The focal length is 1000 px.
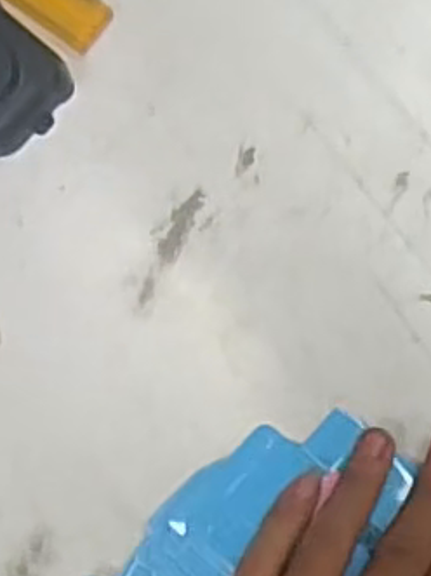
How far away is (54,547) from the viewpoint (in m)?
0.396

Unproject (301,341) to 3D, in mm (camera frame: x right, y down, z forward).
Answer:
(34, 21, 394)

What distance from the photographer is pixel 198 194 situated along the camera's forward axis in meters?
0.403

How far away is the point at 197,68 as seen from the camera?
40.8 cm

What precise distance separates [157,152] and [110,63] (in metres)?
0.043

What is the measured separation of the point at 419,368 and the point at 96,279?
0.434 feet

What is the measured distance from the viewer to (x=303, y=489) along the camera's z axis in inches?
14.75

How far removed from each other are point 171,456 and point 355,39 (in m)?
0.183

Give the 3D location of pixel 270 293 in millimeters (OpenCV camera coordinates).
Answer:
(22, 2, 396)

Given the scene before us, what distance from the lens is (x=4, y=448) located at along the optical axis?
0.402 metres

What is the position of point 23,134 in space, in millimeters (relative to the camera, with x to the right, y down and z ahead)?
(-79, -63, 402)

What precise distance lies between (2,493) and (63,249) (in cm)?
10.1

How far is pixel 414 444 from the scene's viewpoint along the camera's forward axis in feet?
1.271

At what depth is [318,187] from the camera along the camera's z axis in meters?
0.400

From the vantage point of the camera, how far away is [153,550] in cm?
37.9

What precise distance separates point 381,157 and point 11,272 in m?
0.157

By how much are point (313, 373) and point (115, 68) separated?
14.9cm

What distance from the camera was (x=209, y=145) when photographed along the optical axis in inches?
15.93
